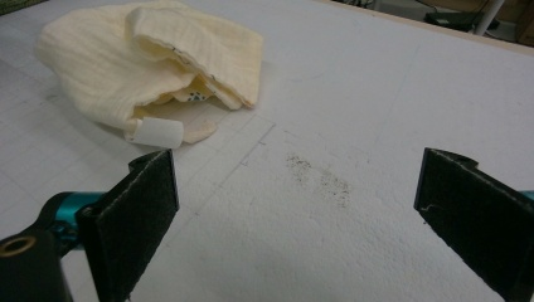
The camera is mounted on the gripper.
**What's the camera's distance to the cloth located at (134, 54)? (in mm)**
201 millimetres.

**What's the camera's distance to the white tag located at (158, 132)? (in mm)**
183 millimetres.

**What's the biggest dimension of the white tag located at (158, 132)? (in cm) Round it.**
3 centimetres.

